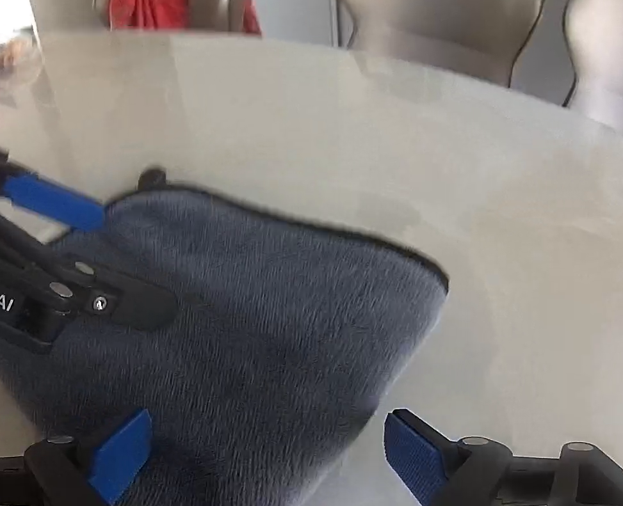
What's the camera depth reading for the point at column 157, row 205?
~25 centimeters

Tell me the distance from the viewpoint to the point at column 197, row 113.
~41 centimeters

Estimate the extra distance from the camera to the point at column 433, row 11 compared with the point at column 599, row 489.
~82 centimeters

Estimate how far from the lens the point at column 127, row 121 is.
~42 centimeters

